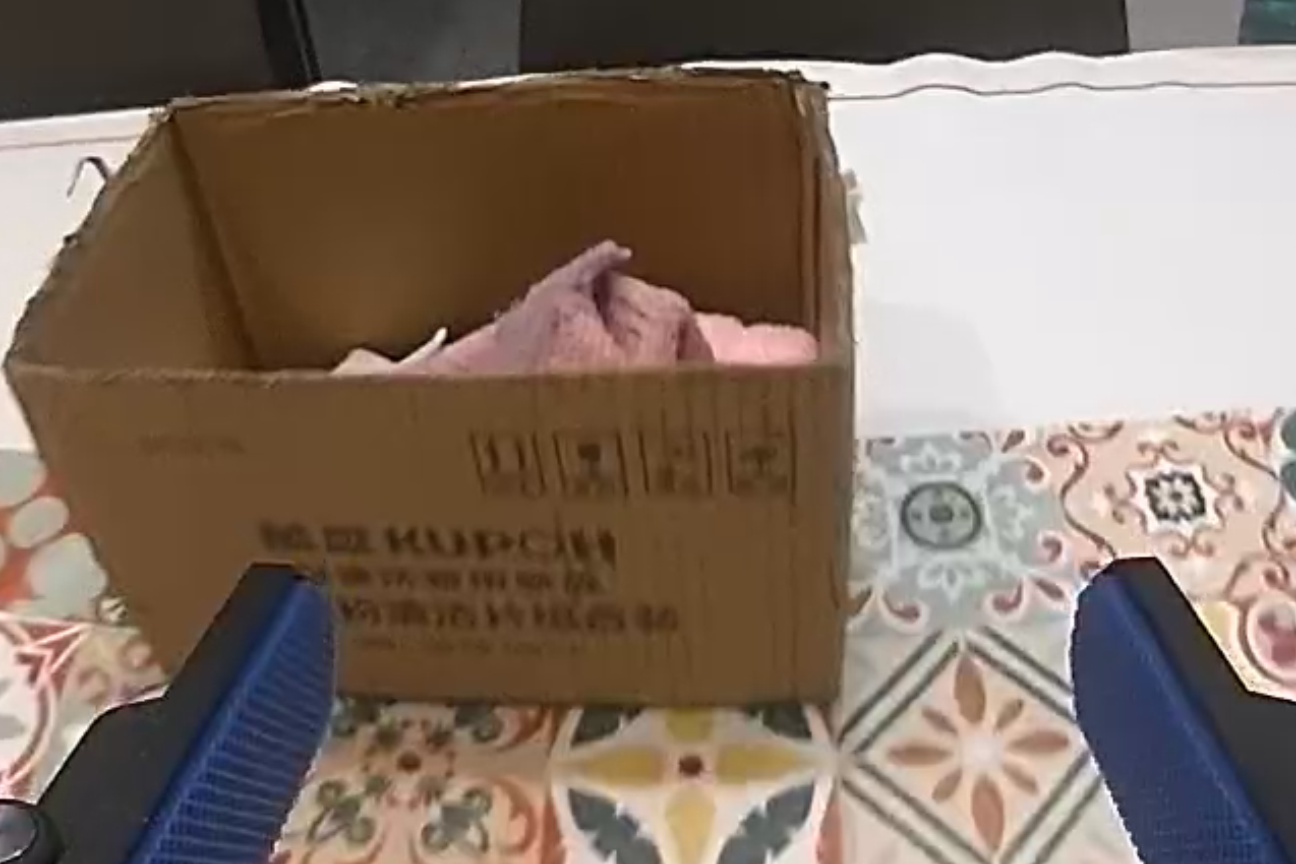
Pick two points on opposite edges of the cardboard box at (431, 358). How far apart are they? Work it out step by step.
Actual size ≈ 20.6 cm
Opposite edges: (431, 88), (431, 702)
Size in pixels = 702 - 88 = 614 px
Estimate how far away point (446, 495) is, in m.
0.323
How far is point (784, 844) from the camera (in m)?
0.350
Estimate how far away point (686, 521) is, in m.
0.326
